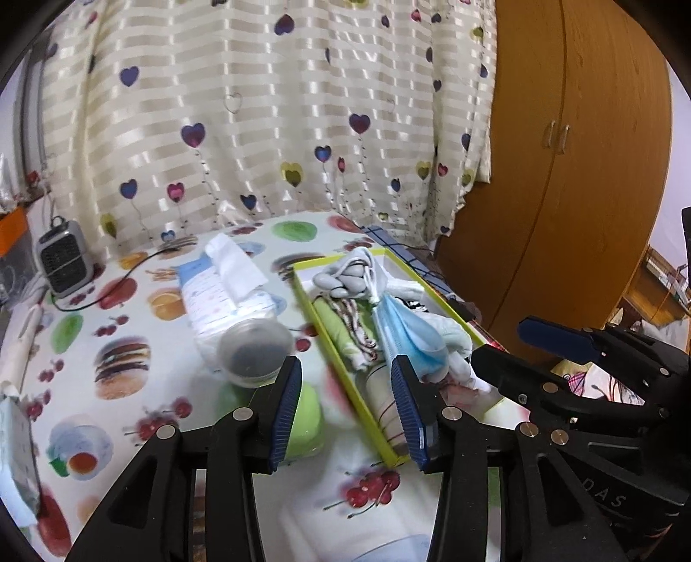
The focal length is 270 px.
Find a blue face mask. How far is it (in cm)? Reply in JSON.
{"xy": [404, 332], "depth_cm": 22.1}
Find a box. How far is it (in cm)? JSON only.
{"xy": [394, 266], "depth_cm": 40.1}
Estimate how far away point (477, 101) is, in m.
0.648
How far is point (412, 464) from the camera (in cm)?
19.2
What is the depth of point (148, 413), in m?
0.196
